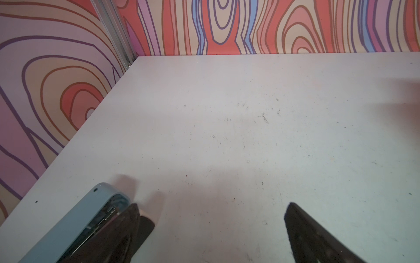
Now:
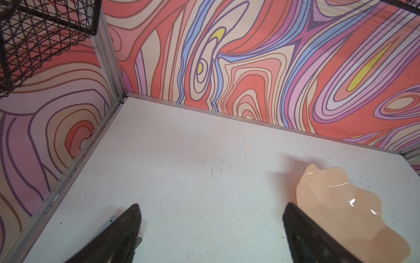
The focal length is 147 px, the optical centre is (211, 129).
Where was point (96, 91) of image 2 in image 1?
[97, 48]
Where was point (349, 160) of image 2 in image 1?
out of view
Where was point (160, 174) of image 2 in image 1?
[180, 128]
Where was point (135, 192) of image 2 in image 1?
[144, 154]
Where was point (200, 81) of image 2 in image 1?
[223, 5]
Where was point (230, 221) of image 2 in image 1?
[324, 189]
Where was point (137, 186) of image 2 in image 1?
[147, 145]
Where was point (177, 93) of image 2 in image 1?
[196, 38]
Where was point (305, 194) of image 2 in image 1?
out of view
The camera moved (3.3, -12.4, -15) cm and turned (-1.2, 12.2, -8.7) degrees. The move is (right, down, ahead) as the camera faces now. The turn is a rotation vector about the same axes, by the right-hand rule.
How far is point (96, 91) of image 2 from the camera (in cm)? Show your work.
Match in image 1: (97, 48)
Lens distortion: small, but non-square pixels can throw off triangulation
Depth by eye ≈ 43.1 cm
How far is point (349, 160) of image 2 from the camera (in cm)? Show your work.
Match in image 1: out of view, so can't triangulate
Depth by eye ≈ 53.2 cm
